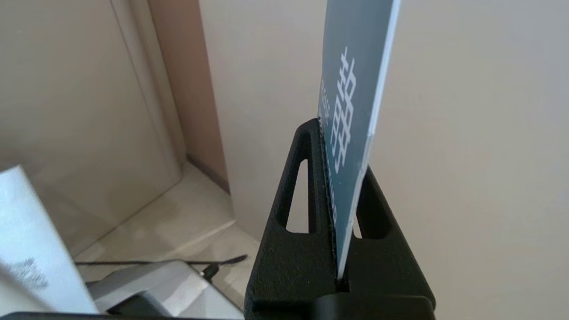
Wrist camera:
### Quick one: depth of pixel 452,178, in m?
Maybe 0.458 meters.

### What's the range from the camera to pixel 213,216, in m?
It's roughly 1.055 meters from the lens.

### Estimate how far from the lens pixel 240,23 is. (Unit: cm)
I'd say 53.6 centimeters.

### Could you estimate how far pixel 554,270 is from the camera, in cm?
That's 44.4 centimeters.

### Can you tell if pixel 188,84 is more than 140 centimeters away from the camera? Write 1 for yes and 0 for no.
0

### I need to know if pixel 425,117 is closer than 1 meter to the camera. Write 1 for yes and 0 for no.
1

